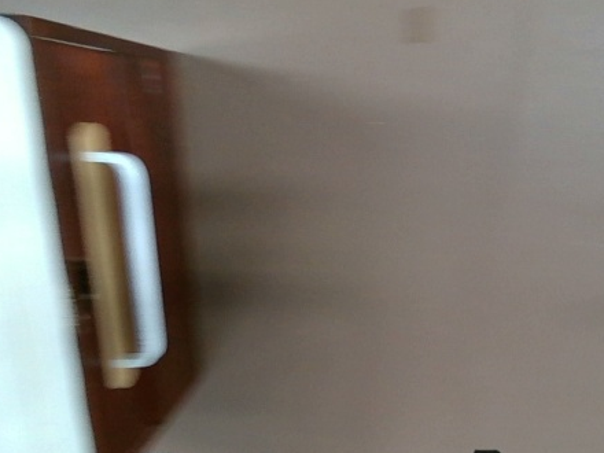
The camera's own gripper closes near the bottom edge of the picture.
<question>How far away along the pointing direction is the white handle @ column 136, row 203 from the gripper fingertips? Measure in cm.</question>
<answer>23.9 centimeters from the fingertips.</answer>
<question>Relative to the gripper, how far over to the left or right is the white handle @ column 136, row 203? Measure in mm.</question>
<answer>Around 149 millimeters to the left.</answer>
